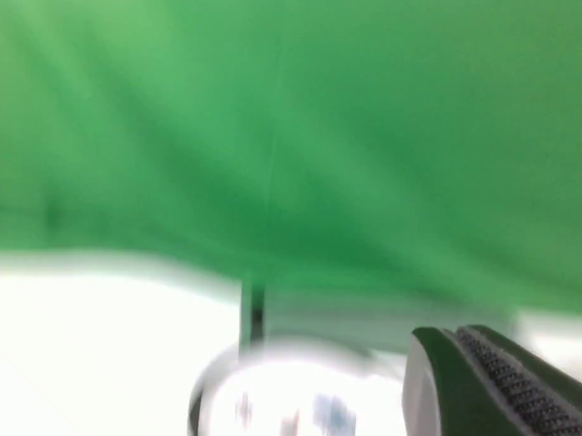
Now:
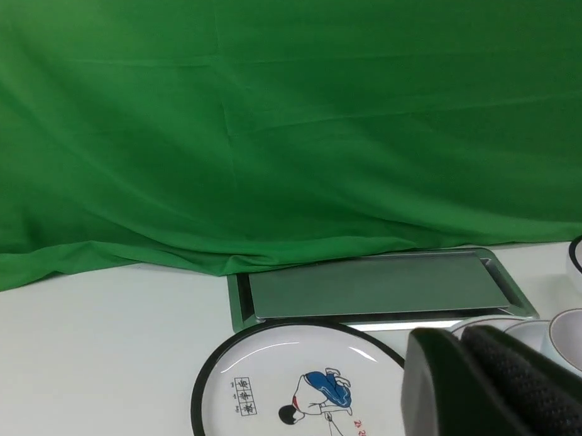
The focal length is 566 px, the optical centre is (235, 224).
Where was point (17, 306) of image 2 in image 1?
[21, 276]
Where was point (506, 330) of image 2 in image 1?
hidden
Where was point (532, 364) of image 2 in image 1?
on the gripper
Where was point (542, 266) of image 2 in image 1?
[565, 340]
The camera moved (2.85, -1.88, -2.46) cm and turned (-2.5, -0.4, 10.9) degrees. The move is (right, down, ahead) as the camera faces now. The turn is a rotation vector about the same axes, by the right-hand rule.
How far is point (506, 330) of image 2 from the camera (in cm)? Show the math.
In image 1: hidden, so can't triangulate
Depth by eye: about 52.4 cm
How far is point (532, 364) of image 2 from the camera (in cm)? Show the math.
In image 1: it moves with the camera, so can't triangulate
Depth by eye: about 9.9 cm
